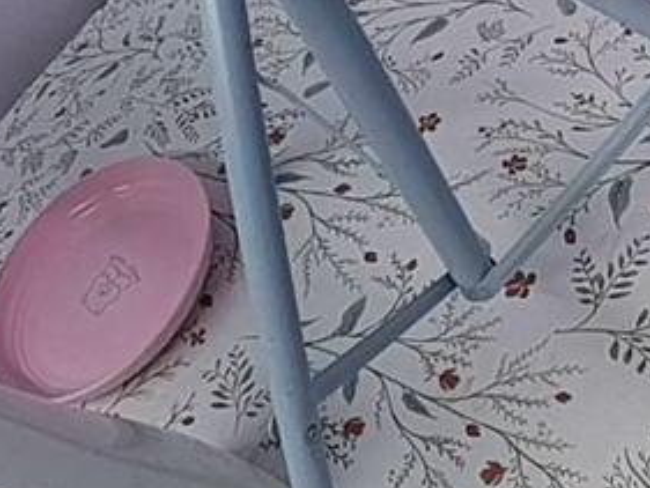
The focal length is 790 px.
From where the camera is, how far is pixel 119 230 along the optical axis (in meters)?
0.561

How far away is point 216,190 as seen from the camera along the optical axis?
1.799ft

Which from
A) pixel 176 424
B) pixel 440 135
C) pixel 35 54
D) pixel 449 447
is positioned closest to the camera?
pixel 449 447

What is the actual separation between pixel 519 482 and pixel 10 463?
211 millimetres

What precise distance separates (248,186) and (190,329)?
0.916 ft

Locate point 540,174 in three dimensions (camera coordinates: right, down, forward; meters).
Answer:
(0.120, -0.037, 0.428)

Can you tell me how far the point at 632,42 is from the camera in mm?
450

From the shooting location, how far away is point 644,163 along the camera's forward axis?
0.398m

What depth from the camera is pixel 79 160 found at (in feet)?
2.165

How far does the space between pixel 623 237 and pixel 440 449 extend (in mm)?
139

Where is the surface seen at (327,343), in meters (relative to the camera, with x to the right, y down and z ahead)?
(0.001, 0.054, 0.428)

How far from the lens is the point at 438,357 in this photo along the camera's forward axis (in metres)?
0.392

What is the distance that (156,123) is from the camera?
0.638 m

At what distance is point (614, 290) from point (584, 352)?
1.40 inches

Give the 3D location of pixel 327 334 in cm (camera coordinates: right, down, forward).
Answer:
(0.1, 4.9, 43.1)

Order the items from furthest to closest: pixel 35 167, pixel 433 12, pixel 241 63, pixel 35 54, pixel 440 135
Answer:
1. pixel 35 54
2. pixel 35 167
3. pixel 433 12
4. pixel 440 135
5. pixel 241 63

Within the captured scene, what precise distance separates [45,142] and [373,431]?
0.471 m

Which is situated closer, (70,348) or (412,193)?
(412,193)

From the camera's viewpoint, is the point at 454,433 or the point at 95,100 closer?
the point at 454,433

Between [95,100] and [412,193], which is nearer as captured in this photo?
[412,193]

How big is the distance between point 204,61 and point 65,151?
0.496 feet

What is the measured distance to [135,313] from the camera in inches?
19.78

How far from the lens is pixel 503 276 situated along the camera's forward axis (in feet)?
1.129
